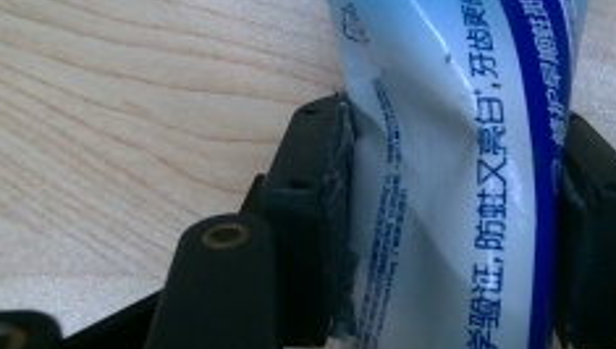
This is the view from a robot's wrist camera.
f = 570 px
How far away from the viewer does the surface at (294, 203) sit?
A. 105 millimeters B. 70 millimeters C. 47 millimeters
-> B.
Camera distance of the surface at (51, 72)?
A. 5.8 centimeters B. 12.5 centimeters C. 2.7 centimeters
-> B.
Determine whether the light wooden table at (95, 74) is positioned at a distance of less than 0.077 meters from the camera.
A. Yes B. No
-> B.
